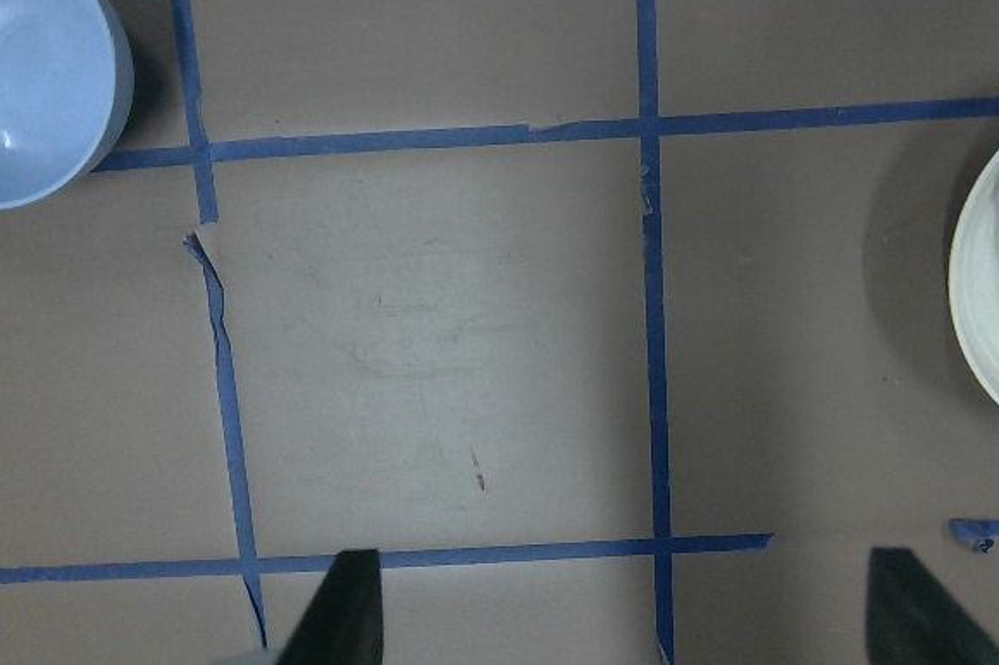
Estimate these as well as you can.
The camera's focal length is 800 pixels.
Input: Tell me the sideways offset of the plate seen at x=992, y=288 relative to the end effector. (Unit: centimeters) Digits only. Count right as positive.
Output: 22.1
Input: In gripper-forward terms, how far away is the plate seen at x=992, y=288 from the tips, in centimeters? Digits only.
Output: 27.6
